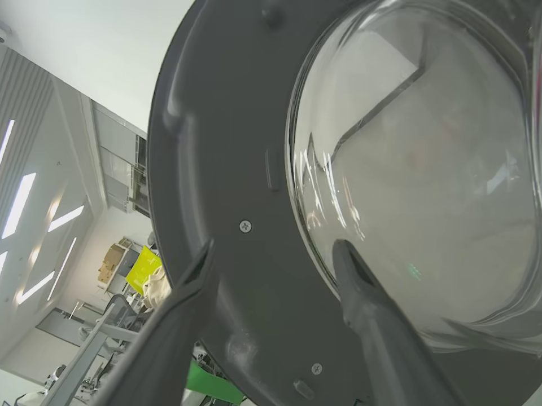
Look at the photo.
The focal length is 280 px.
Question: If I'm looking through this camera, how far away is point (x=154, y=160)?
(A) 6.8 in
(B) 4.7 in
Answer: (A)

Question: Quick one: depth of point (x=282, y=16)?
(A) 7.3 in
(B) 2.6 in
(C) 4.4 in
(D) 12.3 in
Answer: (A)

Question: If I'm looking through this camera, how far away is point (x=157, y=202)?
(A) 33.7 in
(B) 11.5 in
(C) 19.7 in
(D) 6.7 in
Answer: (D)

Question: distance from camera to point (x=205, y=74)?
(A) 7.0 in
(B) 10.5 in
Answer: (A)

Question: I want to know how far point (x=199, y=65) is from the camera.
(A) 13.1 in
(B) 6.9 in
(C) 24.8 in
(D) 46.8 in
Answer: (B)

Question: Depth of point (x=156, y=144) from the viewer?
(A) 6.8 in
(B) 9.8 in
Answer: (A)

